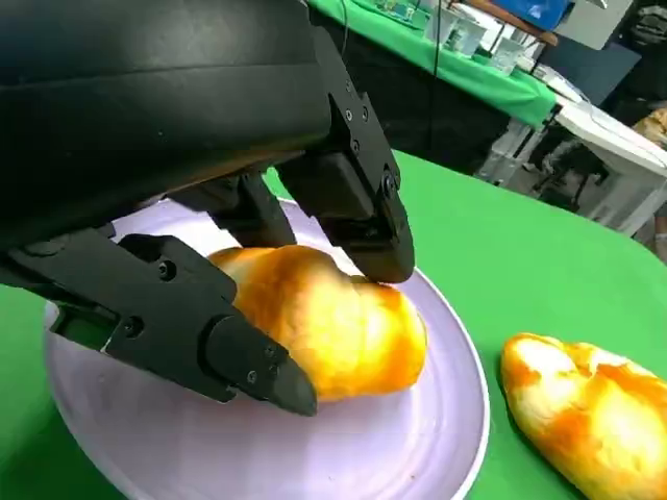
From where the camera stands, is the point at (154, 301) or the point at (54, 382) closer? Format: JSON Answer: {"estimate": "point at (154, 301)"}
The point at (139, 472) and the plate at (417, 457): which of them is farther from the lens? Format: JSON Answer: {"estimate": "plate at (417, 457)"}
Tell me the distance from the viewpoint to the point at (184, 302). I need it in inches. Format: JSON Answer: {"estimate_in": 3.6}
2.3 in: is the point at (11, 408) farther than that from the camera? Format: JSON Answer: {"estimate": true}
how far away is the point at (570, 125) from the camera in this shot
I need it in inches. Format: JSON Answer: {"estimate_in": 36.0}
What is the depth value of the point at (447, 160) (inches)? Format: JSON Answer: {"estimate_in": 35.2}
